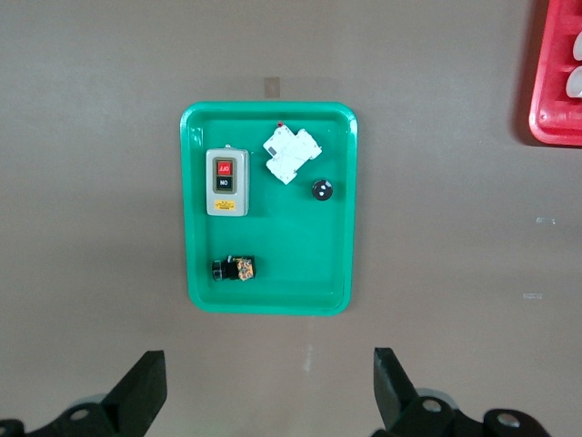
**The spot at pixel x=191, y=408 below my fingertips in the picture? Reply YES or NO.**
YES

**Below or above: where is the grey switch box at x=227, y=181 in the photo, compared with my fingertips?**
Above

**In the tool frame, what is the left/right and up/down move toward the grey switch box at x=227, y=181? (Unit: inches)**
Left by 3.4 in, up by 3.6 in

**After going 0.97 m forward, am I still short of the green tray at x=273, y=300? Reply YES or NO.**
NO

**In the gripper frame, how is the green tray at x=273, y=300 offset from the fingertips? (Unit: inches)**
Left by 1.0 in, down by 4.1 in, forward by 16.3 in

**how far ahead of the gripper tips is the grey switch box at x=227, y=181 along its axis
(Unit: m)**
0.356 m

